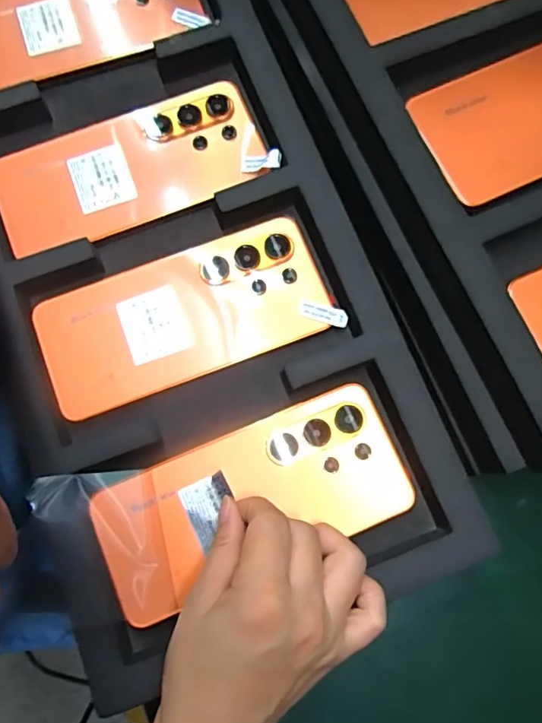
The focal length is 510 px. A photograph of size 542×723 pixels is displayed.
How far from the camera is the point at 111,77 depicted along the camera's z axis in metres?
0.355

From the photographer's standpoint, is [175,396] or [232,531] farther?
[175,396]

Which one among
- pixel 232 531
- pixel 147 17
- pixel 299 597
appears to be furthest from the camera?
pixel 147 17

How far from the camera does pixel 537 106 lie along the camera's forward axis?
317 mm

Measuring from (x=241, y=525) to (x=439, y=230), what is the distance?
18.4 centimetres

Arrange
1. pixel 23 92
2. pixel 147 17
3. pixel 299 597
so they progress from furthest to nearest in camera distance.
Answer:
pixel 147 17 → pixel 23 92 → pixel 299 597

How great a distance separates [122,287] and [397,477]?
19.5cm

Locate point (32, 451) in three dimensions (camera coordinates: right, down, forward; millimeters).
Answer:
(-129, 49, 270)

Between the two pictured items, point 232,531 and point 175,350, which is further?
point 175,350

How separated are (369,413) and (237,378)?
80 millimetres

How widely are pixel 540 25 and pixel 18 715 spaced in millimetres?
1228

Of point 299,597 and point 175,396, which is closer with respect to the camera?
point 299,597

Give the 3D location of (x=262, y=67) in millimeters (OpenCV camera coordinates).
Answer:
(-6, -187, 336)

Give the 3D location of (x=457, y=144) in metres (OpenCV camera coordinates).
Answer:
(0.106, -0.123, 0.304)

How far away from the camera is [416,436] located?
0.937 ft

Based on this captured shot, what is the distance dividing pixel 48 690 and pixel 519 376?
1064 millimetres

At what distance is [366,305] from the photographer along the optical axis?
0.300m

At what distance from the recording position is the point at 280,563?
22.1 cm

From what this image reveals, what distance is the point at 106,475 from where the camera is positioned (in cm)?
27.4

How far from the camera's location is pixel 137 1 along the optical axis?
0.363m

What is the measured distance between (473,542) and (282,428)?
0.117 m

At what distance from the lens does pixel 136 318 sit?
30.5 centimetres

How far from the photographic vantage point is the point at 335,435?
0.292 metres
